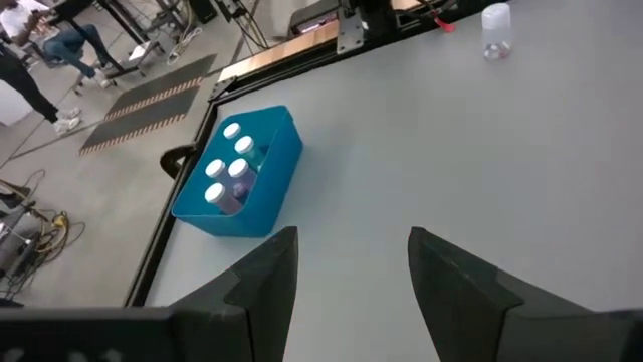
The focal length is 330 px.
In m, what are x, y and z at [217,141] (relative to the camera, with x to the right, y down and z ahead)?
(-0.166, -0.066, 0.503)

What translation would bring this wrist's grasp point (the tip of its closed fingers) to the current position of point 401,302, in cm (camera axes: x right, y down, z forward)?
(6.4, 9.5, 20.4)

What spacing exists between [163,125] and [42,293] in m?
1.450

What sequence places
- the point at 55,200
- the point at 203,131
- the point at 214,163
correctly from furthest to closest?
1. the point at 55,200
2. the point at 203,131
3. the point at 214,163

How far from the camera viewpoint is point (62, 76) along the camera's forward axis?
4485 millimetres

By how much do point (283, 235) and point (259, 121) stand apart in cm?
42.4

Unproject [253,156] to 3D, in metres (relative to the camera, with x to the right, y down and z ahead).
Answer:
(-0.104, -0.041, 0.479)

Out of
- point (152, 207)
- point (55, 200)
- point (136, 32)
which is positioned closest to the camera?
point (152, 207)

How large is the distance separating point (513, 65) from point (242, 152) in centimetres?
37.8

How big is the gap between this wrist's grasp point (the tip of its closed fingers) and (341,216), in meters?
0.289

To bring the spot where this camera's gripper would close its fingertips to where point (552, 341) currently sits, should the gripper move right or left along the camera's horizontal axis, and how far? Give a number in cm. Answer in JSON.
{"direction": "right", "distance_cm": 2.3}

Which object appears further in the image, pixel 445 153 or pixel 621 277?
pixel 445 153

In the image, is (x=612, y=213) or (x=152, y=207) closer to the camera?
(x=612, y=213)

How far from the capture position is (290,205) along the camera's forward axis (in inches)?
17.37

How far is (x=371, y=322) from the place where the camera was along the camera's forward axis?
31.6 centimetres

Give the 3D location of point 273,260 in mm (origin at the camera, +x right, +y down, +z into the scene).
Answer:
(-12, 19, 79)

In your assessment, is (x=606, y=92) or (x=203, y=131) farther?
(x=203, y=131)

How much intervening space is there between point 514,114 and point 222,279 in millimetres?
403

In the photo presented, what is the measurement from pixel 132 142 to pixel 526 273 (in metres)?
3.198

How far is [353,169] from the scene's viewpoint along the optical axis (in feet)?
1.416

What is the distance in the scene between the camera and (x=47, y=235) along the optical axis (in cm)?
247.3

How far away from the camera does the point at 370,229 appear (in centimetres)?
37.0

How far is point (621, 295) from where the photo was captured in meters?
0.249

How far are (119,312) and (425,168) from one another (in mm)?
379

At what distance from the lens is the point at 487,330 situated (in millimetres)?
62

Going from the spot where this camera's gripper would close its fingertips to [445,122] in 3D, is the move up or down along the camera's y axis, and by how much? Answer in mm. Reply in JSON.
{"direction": "up", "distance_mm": 97}

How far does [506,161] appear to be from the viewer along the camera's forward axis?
13.62 inches
